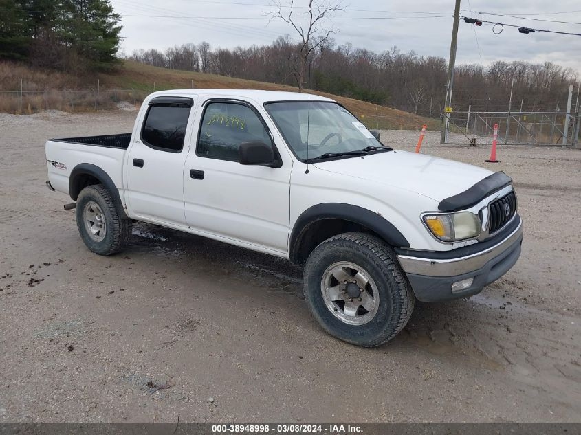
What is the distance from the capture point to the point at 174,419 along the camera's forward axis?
120 inches

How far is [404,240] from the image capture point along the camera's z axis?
356 centimetres

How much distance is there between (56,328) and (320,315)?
2.25m

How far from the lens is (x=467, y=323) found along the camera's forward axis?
14.2 ft

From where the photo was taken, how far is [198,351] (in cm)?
383

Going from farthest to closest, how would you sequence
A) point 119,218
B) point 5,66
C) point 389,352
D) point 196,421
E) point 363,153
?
1. point 5,66
2. point 119,218
3. point 363,153
4. point 389,352
5. point 196,421

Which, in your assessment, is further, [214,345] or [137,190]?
[137,190]

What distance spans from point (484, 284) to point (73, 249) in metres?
4.98

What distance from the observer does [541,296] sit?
4.84 metres

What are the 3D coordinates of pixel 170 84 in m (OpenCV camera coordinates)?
(-13.20, -14.65, 54.09)

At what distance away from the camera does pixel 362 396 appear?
10.8ft

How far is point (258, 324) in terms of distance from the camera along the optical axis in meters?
4.30

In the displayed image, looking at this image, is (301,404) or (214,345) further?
(214,345)

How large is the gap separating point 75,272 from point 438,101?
233 feet

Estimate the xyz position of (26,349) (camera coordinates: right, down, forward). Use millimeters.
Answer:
(-2062, 1031, 3828)

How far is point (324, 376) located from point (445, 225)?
1.38m

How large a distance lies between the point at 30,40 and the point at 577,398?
55.0m

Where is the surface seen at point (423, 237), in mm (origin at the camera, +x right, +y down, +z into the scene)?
(947, 142, 3498)

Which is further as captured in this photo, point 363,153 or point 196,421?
point 363,153

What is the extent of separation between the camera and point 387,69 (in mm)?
75500

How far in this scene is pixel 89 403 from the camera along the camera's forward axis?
10.5 feet

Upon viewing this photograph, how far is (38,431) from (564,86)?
59.3 m

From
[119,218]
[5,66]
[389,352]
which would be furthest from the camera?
[5,66]
